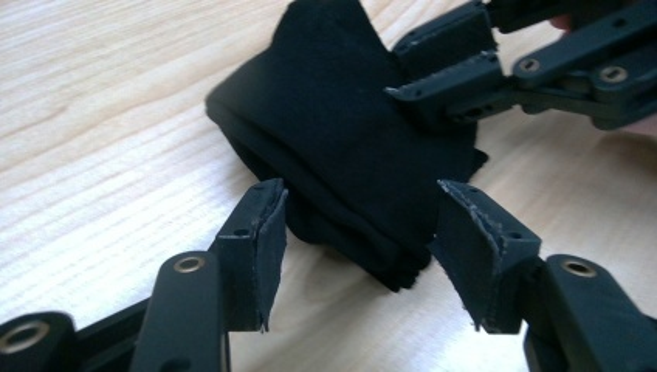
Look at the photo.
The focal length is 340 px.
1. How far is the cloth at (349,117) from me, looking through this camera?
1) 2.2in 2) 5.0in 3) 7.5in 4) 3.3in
2
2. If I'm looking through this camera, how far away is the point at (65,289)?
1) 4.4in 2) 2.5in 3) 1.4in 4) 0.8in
1
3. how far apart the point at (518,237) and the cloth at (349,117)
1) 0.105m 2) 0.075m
2
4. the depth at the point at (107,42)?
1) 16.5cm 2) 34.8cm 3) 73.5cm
1
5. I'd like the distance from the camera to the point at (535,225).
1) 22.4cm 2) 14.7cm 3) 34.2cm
2
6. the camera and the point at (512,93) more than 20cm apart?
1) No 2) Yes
1
